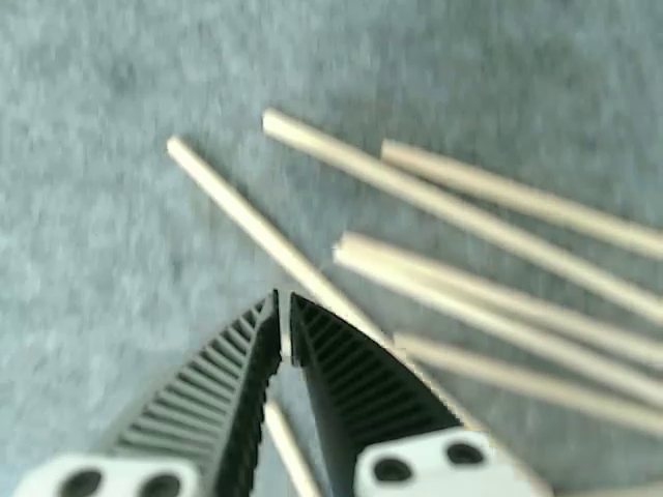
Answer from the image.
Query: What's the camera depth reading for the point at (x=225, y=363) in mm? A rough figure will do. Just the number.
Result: 98
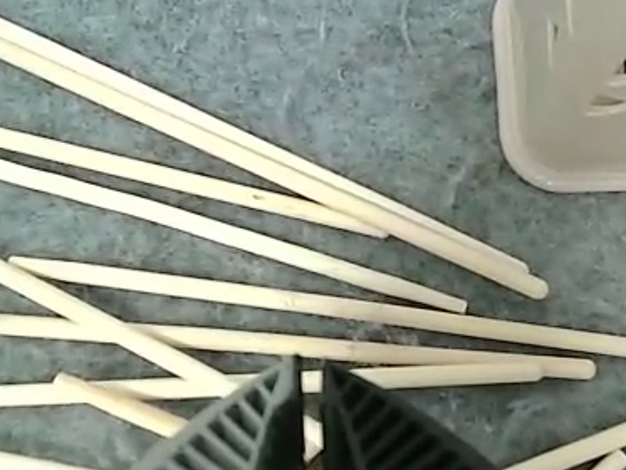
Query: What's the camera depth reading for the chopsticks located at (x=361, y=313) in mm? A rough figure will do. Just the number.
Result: 210
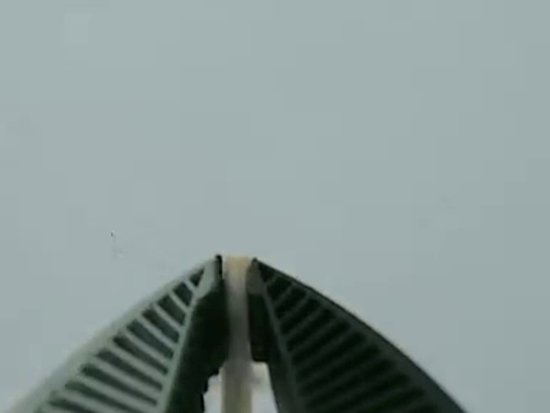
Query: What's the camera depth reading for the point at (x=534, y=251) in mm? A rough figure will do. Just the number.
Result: 327
